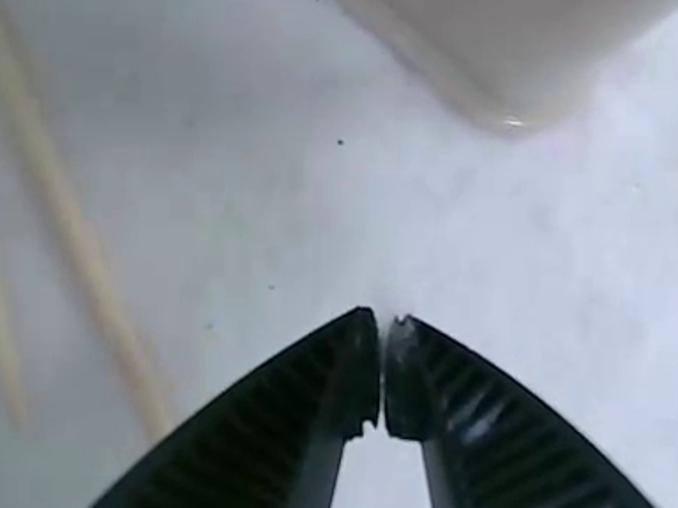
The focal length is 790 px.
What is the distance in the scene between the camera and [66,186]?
0.170 meters

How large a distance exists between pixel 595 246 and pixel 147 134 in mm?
101

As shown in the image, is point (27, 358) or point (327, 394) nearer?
point (327, 394)

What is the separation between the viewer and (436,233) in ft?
0.575

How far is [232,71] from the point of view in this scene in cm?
17.7

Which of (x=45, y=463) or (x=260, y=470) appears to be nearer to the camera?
(x=260, y=470)

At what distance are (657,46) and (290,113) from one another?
0.299ft

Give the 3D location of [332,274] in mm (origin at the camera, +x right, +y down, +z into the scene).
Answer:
(-1, 4, 172)

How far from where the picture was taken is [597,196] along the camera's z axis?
0.180 m

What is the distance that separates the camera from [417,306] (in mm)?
173

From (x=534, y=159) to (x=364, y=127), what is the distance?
0.130 feet

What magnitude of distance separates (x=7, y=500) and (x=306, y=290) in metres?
0.068

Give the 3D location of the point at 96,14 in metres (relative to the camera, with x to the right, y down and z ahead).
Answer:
(-0.050, -0.050, 0.176)

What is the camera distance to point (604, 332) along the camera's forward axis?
0.575 ft

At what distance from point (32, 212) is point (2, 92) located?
0.026 m

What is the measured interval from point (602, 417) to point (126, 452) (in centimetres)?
10.1

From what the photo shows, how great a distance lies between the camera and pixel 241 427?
0.356ft

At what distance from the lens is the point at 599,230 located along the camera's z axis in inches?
7.03

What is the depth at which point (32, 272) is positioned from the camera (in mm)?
167

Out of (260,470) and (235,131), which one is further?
(235,131)

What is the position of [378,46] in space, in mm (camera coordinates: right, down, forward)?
(9, -47, 180)
